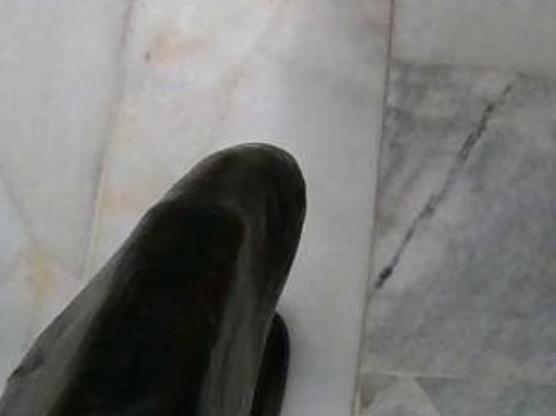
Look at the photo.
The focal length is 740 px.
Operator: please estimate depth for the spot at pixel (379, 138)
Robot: 0.68m
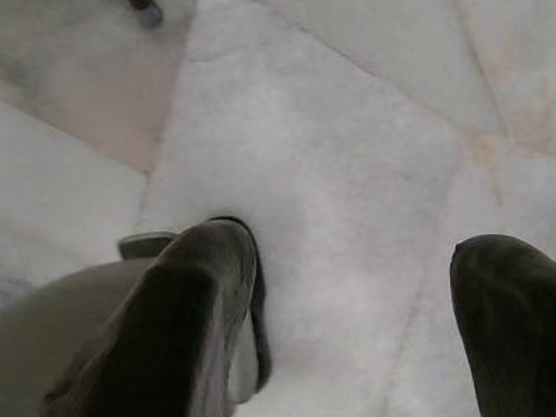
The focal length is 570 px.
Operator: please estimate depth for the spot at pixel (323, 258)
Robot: 0.63m
